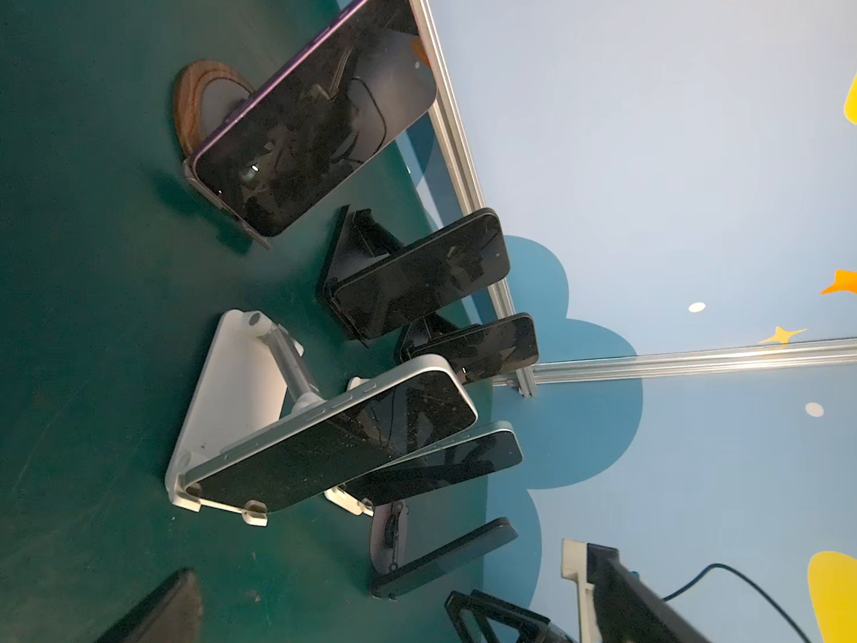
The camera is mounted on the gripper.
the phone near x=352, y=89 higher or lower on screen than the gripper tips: Higher
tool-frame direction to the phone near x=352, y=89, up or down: Up
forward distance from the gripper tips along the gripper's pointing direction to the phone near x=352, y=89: 18.1 centimeters
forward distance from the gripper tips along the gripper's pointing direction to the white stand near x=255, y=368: 15.5 centimeters
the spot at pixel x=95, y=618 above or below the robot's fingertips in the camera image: Below
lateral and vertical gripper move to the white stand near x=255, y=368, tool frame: 9.2 centimeters to the left and 4.1 centimeters down
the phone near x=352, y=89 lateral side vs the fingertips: Left
